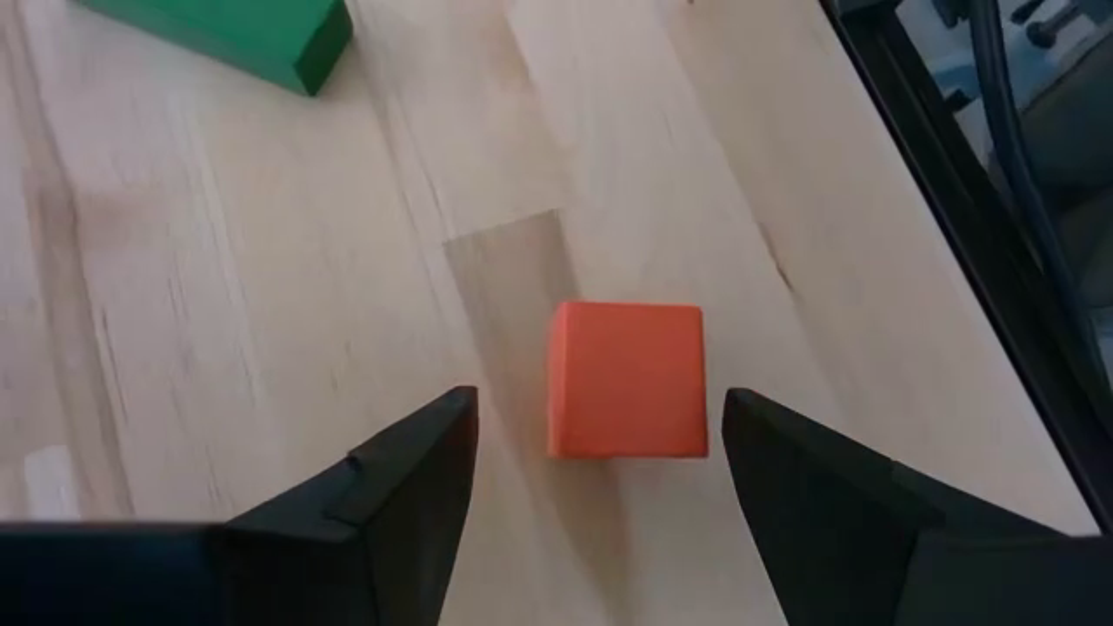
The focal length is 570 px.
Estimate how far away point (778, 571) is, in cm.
8.8
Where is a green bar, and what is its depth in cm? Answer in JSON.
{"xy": [280, 37], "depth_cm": 14.0}
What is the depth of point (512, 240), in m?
0.146
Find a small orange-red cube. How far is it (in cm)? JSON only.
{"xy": [628, 381], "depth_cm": 11.1}
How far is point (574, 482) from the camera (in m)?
0.133
